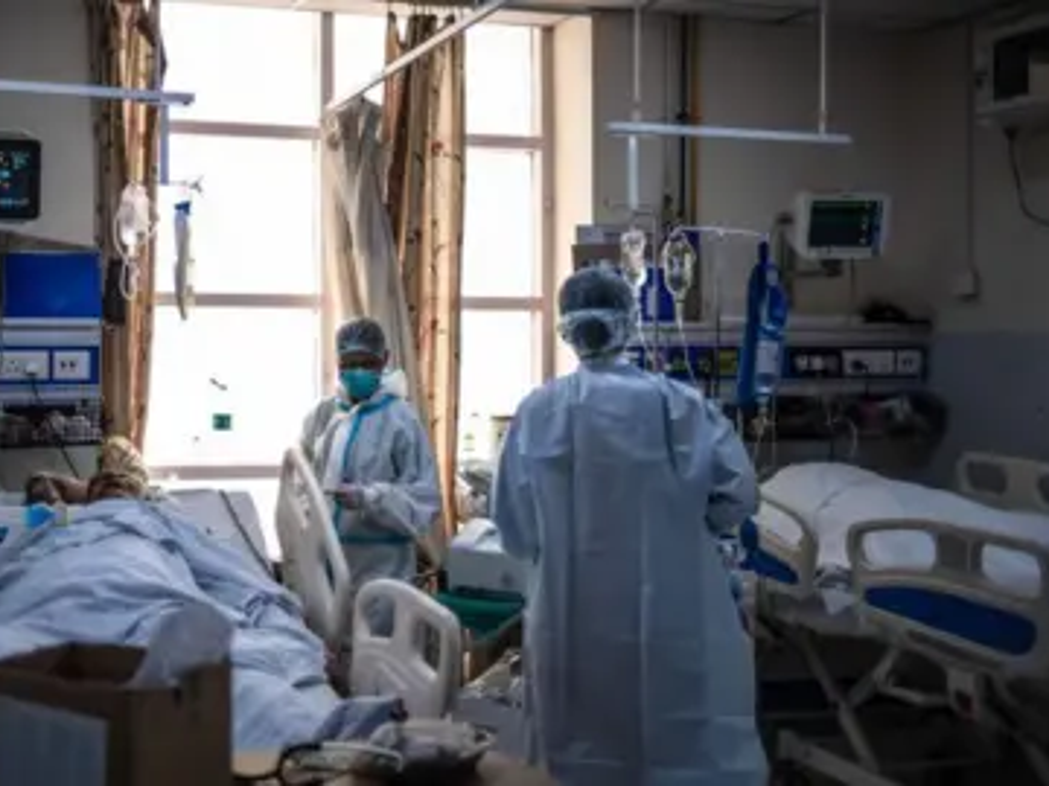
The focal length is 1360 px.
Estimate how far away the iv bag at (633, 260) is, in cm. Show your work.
Edges: (634, 226), (634, 293)
Actual size ≈ 22.2 cm
Size in pixels = 293 - 226 = 67 px
Distance from the camera = focal length × actual size / size in pixels = 1360 × 22.2 / 67 = 450.6 cm
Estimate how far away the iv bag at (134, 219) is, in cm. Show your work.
Edges: (130, 183), (134, 255)
Actual size ≈ 23.2 cm
Size in pixels = √((134 - 130)² + (255 - 183)²) = 72 px
Distance from the camera = focal length × actual size / size in pixels = 1360 × 23.2 / 72 = 438.2 cm
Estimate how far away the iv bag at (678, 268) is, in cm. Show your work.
Edges: (678, 229), (678, 300)
Actual size ≈ 25.3 cm
Size in pixels = 300 - 229 = 71 px
Distance from the camera = focal length × actual size / size in pixels = 1360 × 25.3 / 71 = 484.6 cm
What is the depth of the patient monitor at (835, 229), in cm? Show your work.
Edges: (794, 222), (887, 222)
Actual size ≈ 34.9 cm
Size in pixels = 887 - 794 = 93 px
Distance from the camera = focal length × actual size / size in pixels = 1360 × 34.9 / 93 = 510.4 cm
